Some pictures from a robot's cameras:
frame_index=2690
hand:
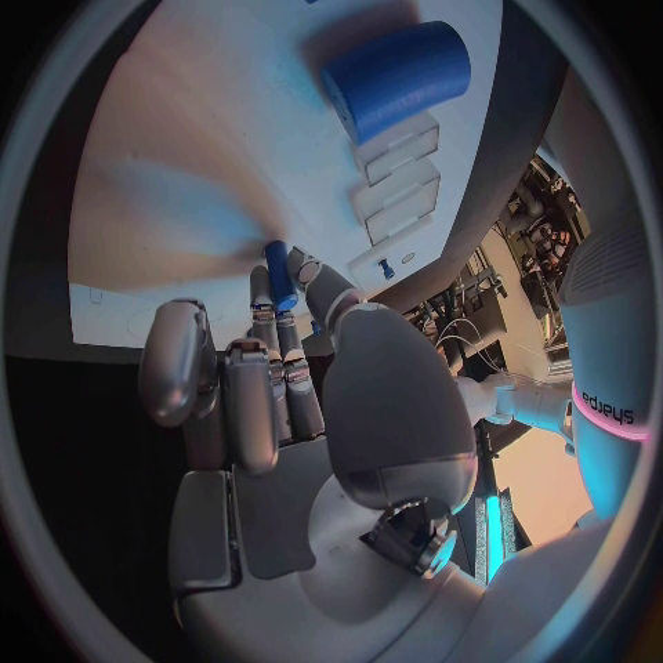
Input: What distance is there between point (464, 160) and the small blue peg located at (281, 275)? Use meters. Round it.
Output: 0.19 m.
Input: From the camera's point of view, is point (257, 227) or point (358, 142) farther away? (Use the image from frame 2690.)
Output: Point (257, 227).
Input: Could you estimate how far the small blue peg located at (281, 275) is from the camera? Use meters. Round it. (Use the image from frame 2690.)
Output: 0.12 m.
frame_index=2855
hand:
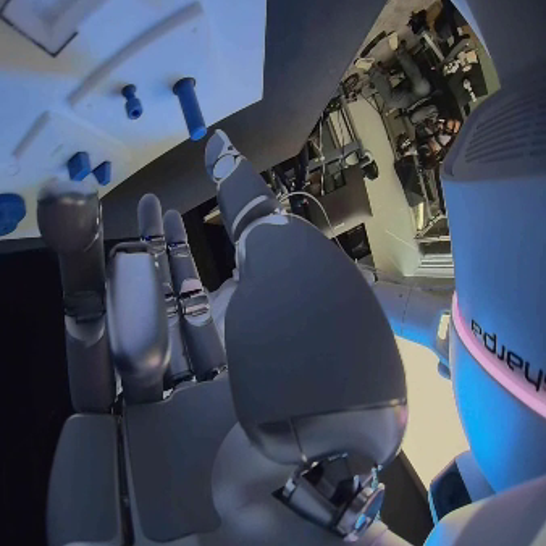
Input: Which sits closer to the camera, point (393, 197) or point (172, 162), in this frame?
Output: Point (172, 162).
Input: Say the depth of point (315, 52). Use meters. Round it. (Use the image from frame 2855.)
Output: 0.21 m.
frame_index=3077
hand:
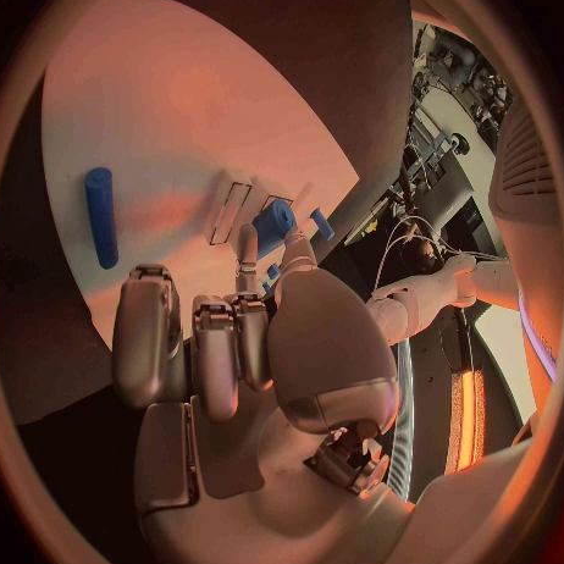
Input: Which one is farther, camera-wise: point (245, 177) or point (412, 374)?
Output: Point (412, 374).
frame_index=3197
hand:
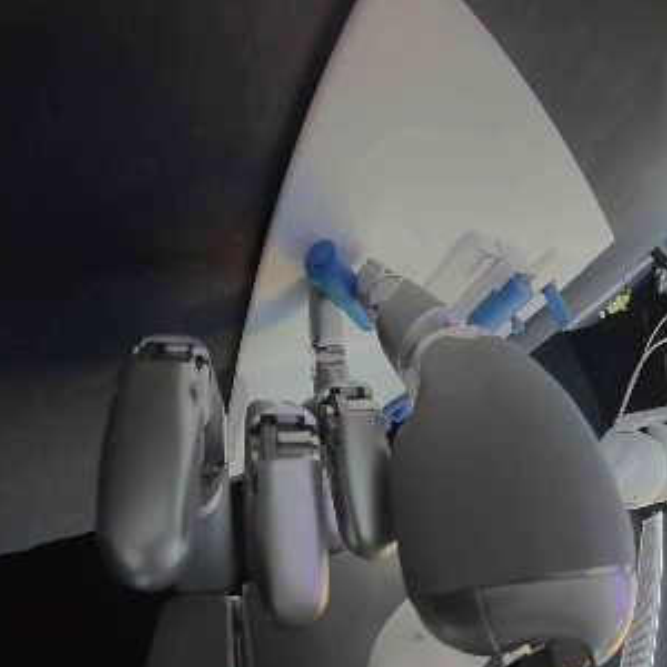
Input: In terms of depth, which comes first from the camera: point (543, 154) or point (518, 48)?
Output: Point (518, 48).
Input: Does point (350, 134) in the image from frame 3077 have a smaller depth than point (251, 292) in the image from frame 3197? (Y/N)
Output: N.
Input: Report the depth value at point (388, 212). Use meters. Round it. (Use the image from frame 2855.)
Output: 3.30 m.
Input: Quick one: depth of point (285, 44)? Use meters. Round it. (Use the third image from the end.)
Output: 0.17 m.
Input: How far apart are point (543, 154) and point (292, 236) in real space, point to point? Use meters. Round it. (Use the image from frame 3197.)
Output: 0.13 m.
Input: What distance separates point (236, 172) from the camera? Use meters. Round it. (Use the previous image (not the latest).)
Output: 0.11 m.
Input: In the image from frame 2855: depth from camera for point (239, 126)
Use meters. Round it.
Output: 0.31 m.
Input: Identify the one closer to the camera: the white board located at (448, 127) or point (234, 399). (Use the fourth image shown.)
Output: The white board located at (448, 127).
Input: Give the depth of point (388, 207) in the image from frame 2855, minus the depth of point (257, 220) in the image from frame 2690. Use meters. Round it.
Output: 3.16 m.
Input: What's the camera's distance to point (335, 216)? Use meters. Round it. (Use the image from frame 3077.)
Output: 0.37 m.
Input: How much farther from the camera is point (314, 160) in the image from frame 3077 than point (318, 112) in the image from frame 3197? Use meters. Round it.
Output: 0.08 m.
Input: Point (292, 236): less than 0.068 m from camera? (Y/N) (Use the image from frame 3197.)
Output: N.
